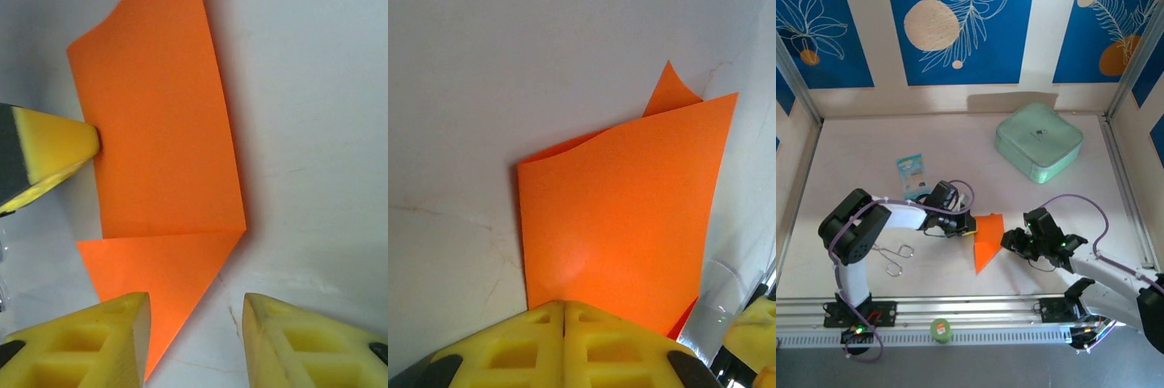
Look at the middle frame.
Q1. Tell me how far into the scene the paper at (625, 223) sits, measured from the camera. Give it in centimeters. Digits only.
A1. 10.3

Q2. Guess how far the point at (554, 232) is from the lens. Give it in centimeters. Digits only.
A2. 7.9

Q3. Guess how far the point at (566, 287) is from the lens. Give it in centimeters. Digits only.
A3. 9.0

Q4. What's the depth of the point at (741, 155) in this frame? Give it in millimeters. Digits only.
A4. 192

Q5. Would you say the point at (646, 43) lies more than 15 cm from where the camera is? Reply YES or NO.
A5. NO

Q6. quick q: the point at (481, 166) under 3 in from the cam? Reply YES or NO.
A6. YES

